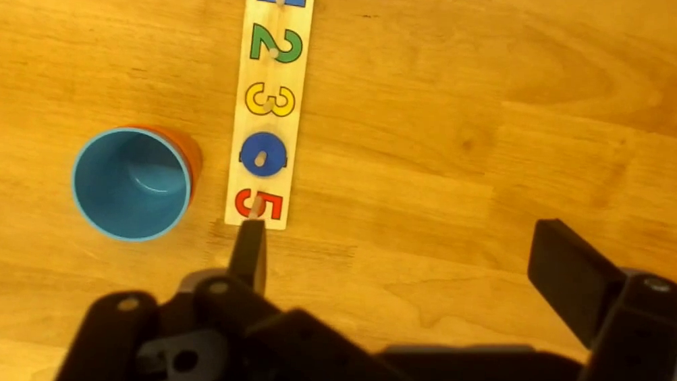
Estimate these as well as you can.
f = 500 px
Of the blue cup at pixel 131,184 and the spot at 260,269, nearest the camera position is the spot at 260,269.
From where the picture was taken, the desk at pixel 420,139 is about 438 millimeters away.
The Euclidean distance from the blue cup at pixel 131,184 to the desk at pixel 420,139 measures 254 millimeters.
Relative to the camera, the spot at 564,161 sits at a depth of 451 millimeters.
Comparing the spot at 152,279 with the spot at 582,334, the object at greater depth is the spot at 152,279.
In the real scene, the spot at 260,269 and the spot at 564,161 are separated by 392 millimeters, point to point.
